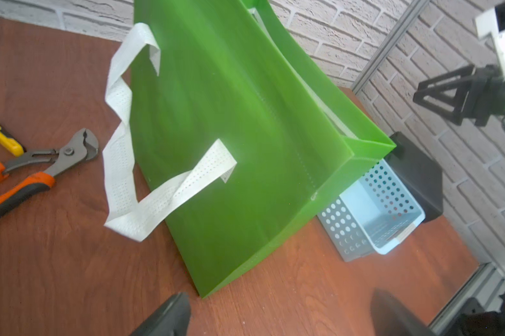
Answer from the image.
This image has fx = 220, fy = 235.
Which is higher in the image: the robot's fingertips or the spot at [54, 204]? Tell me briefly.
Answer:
The spot at [54, 204] is higher in the image.
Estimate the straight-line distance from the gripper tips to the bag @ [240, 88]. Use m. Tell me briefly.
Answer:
0.106m, roughly.
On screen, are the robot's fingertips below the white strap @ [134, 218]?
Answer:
Yes.
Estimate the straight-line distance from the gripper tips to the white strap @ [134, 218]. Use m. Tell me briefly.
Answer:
0.113m, roughly.
